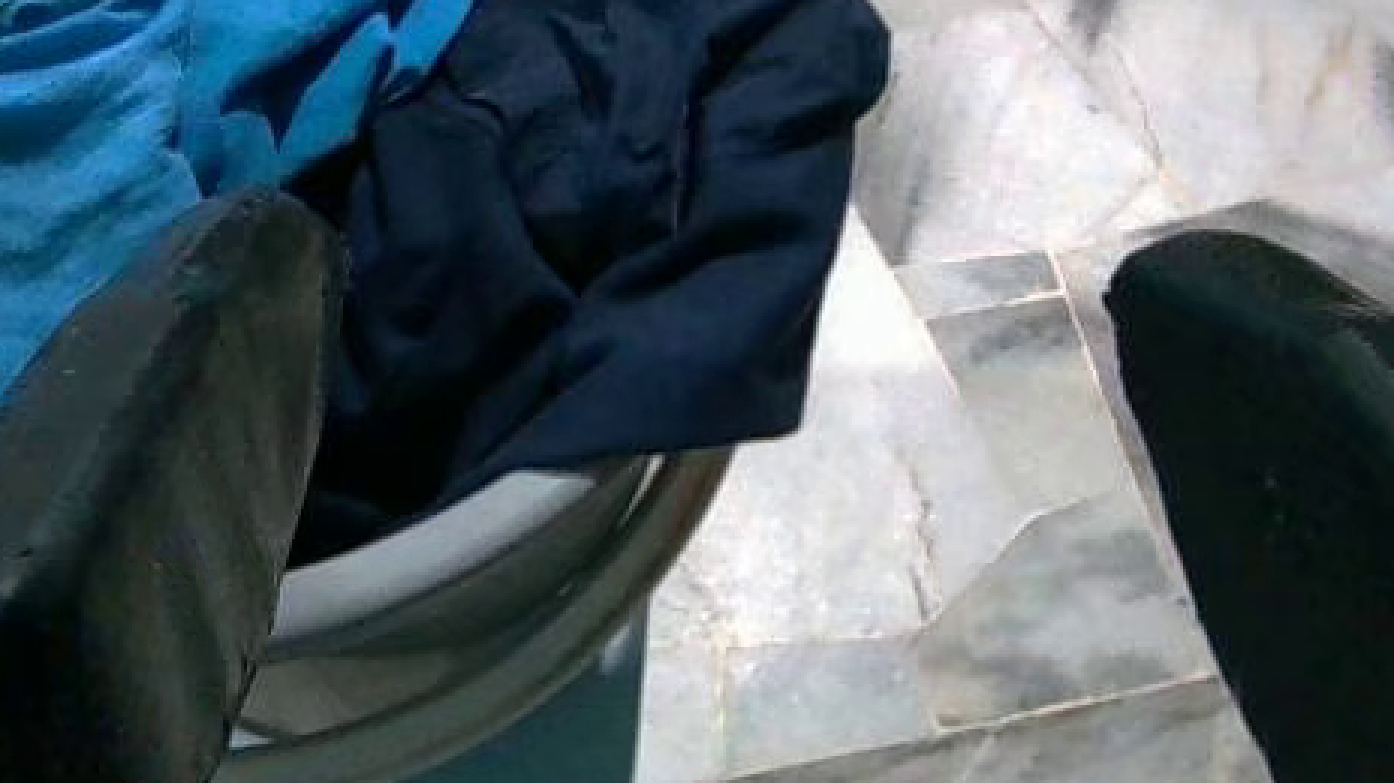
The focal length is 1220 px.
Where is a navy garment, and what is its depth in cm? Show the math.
Location: (591, 227)
Opposite edges: (348, 184), (818, 304)
Apparent size = √((818 − 348)² + (304 − 184)²) = 485 px
Actual size ≈ 12.4 cm
Distance from the camera = focal length × actual size ÷ apparent size = 1220 × 12.4 ÷ 485 = 31.2 cm
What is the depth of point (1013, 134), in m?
1.108
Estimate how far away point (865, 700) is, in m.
0.816
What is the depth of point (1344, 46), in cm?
118.5
